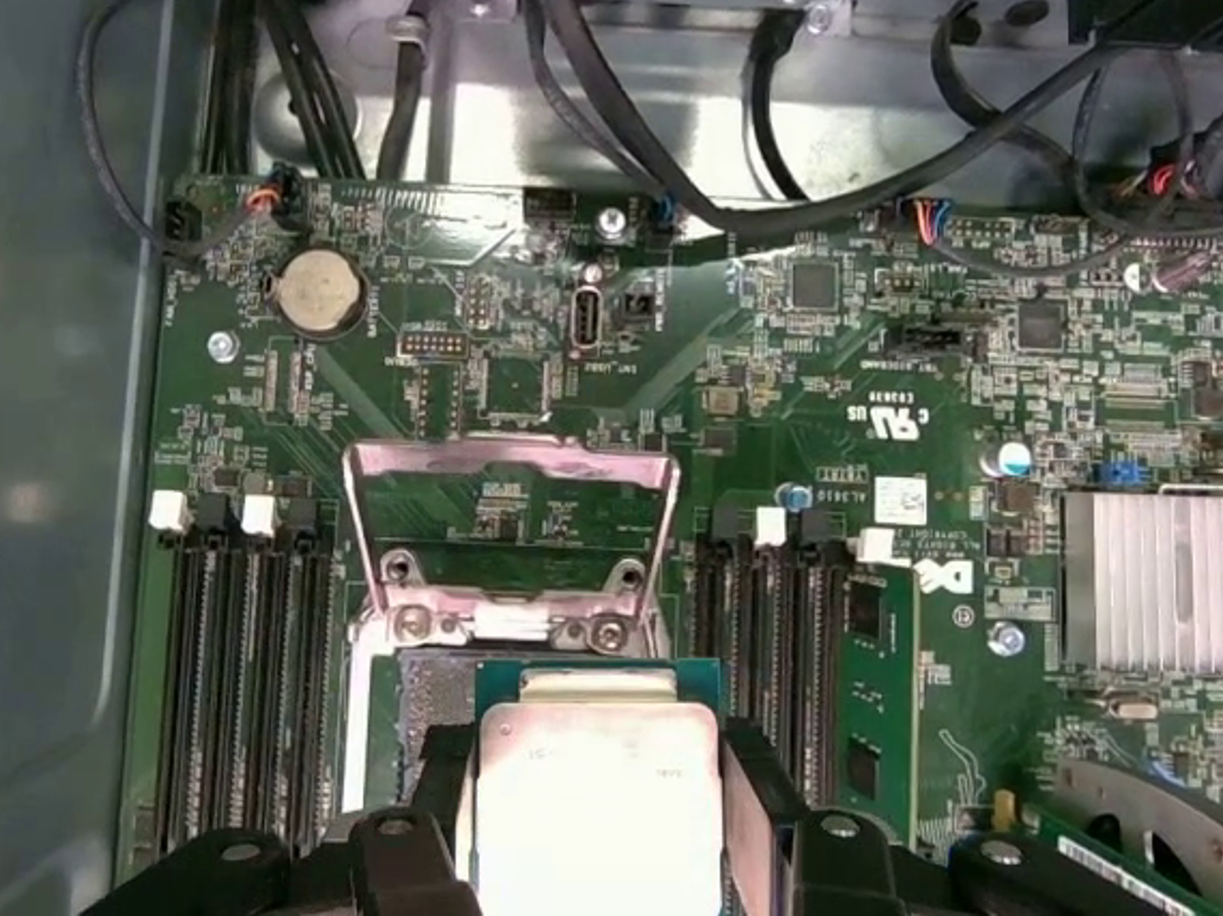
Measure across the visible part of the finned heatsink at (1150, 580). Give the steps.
Actual size ≈ 4.1 cm
Opposite edges: (1150, 495), (1150, 671)
Size in the image = 671 − 495 = 176 px
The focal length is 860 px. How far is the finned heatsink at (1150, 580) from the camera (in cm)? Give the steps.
Distance = focal length × actual size ÷ size in the image = 860 × 4.1 ÷ 176 = 20.0 cm
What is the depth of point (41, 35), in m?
0.16
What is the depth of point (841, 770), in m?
0.20
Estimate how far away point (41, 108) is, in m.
0.16
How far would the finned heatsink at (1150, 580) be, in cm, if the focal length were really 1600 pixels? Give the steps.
Distance = focal length × actual size ÷ size in the image = 1600 × 4.1 ÷ 176 = 37.3 cm
